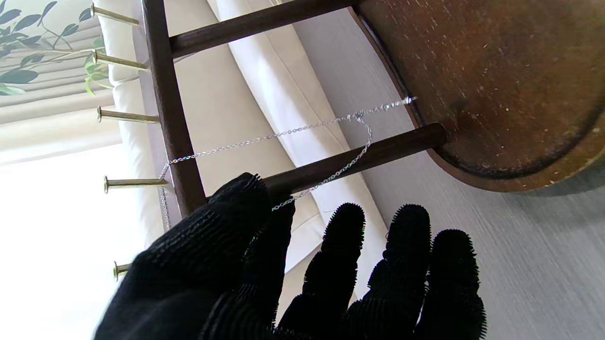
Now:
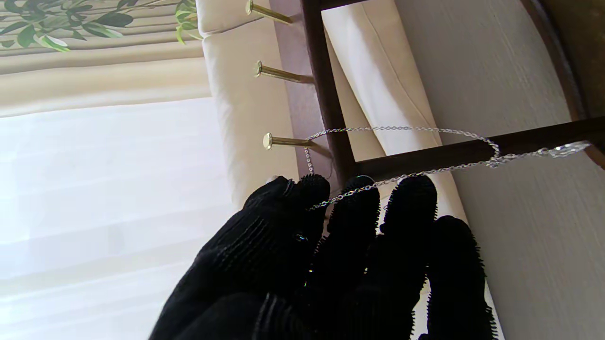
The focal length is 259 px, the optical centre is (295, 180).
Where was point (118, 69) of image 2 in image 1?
[17, 126]
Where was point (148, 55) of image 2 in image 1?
[52, 109]
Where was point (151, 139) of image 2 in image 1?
[53, 196]
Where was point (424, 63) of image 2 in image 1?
[328, 89]
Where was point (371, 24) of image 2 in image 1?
[281, 59]
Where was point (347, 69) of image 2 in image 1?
[261, 102]
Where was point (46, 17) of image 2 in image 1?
out of view
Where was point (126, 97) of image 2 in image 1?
[26, 155]
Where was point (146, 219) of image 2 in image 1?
[46, 286]
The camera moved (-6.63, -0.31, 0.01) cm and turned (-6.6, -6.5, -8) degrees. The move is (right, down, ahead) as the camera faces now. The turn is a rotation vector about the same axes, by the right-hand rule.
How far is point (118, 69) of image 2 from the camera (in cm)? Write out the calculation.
Match in image 1: (17, 126)
Lens distortion: too large to triangulate
Depth by eye ≈ 37.8 cm
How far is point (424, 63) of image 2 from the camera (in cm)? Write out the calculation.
Match in image 1: (328, 89)
Lens distortion: small
Without the rotation = (328, 89) rotated by (6.6, 6.5, 8) degrees = (376, 59)
Parallax in x = 376 - 424 = -48 px
Pixels from centre = 376 - 295 = 81 px
Depth = (focal length × move right - pixels from centre × move ahead) / parallax = (259 × (-6.63) - 81 × 0.01) / (-48) = (-1717.17 - 0.81) / (-48) = -1717.98 / (-48) = 35.8 cm
